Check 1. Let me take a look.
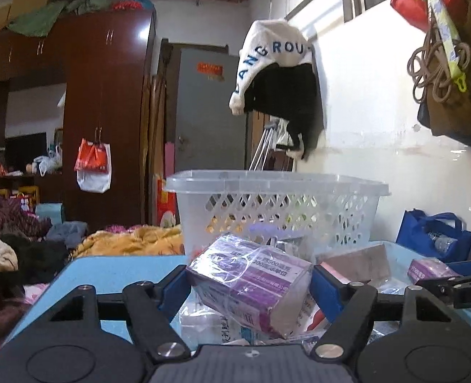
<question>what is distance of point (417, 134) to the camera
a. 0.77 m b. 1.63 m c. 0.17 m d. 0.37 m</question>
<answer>a</answer>
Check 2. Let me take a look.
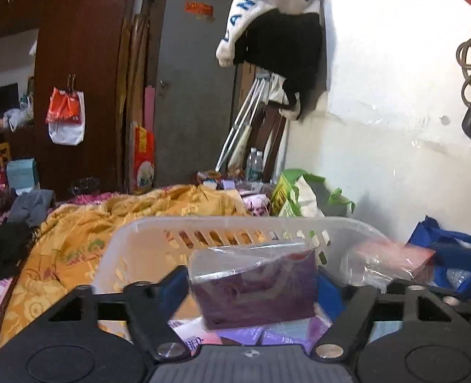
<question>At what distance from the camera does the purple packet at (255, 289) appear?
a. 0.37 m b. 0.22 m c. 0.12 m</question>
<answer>c</answer>
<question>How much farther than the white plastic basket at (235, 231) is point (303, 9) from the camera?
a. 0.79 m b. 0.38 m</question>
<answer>a</answer>
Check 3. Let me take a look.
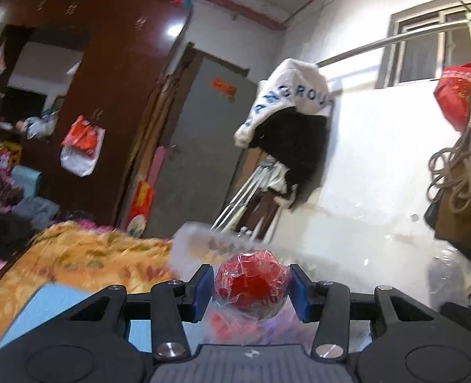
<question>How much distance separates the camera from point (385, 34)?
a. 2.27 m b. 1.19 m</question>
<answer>b</answer>
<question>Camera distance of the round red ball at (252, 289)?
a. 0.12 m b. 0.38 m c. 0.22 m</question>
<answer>a</answer>
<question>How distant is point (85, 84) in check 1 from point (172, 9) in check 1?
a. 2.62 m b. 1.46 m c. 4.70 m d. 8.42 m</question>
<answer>b</answer>
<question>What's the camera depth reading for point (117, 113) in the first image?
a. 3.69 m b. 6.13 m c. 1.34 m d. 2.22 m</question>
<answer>d</answer>
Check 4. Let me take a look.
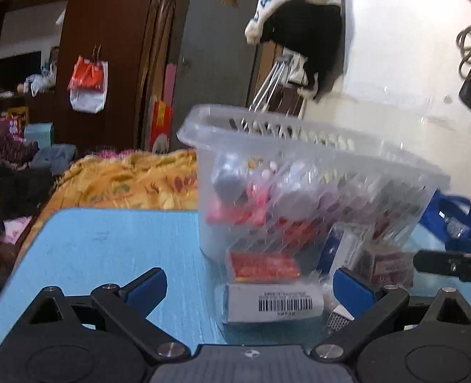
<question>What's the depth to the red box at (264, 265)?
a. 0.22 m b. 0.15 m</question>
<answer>a</answer>
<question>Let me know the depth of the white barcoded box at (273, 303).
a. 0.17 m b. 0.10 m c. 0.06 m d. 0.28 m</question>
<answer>a</answer>
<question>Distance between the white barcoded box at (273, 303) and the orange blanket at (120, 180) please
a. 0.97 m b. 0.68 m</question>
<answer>a</answer>
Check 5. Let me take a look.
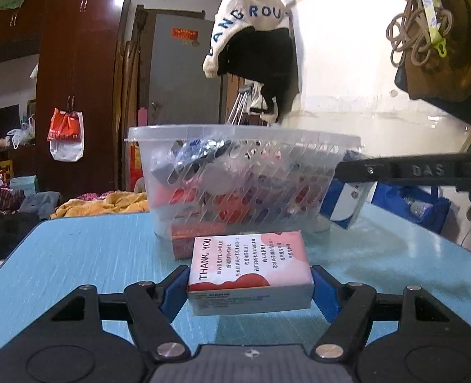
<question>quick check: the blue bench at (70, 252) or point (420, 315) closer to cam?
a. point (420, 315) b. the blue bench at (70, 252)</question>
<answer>a</answer>
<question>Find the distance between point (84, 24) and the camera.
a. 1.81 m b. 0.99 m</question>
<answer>a</answer>
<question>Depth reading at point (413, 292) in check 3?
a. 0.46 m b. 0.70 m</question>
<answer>b</answer>
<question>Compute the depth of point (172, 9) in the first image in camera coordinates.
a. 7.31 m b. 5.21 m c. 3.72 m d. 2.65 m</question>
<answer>d</answer>
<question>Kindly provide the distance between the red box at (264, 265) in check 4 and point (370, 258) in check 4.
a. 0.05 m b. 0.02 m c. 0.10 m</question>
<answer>c</answer>
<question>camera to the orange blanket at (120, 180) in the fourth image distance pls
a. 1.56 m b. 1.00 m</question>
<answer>b</answer>
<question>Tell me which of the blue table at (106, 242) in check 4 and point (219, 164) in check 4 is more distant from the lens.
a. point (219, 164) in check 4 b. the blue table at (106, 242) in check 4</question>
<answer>b</answer>
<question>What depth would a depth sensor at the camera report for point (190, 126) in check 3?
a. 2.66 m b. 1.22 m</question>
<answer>a</answer>
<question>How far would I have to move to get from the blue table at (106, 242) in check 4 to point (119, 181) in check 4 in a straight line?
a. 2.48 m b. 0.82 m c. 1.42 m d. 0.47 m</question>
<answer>b</answer>
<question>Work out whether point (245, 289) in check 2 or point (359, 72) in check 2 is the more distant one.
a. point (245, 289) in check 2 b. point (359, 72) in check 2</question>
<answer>b</answer>
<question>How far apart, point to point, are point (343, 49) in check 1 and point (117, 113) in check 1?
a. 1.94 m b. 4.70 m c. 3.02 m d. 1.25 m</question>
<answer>a</answer>
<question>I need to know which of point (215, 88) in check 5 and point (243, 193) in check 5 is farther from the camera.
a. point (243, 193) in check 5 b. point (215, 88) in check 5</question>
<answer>b</answer>
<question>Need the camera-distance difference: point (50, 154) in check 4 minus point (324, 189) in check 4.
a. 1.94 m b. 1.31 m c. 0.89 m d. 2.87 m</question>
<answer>c</answer>
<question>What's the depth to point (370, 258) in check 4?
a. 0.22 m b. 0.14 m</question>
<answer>a</answer>
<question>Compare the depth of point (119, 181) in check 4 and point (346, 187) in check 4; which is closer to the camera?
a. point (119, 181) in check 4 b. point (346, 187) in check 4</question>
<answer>b</answer>
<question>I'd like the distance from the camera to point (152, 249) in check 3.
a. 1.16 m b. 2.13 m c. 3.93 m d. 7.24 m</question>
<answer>a</answer>
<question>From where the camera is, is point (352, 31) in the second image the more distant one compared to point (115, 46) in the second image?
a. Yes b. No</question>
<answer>b</answer>
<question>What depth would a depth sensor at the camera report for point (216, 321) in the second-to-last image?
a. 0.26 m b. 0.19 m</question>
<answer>b</answer>
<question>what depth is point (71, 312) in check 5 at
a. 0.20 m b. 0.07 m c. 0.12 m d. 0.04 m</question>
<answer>b</answer>
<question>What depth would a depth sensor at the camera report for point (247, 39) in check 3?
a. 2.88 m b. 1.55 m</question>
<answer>a</answer>
